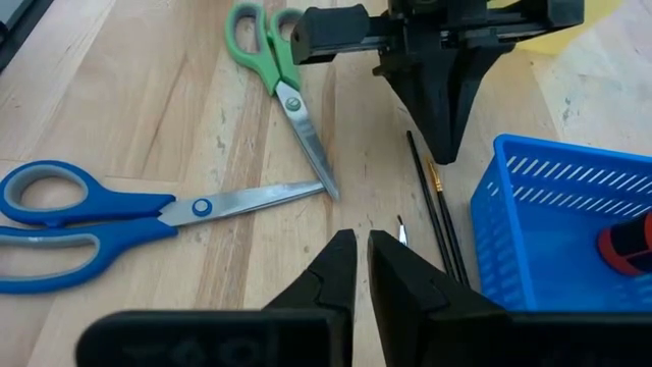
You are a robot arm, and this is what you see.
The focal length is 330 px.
Can you tell me whether the spot at <47, 352> or the blue scissors seen at <92, 208> is closer to the camera?
A) the spot at <47, 352>
B) the blue scissors seen at <92, 208>
-> A
What's the camera depth reading for the spot at <316, 77>?
A) 127 mm
B) 259 mm
-> B
Need to know the nearer one: the spot at <388, 201> or the spot at <196, 237>.
A) the spot at <388, 201>
B) the spot at <196, 237>
-> B
Distance of the spot at <47, 352> relative to the blue scissors seen at <92, 208>?
A) 34 mm
B) 69 mm
-> B
The spot at <33, 279> or the spot at <420, 205>, which one's closer?
A) the spot at <420, 205>
B) the spot at <33, 279>
-> B
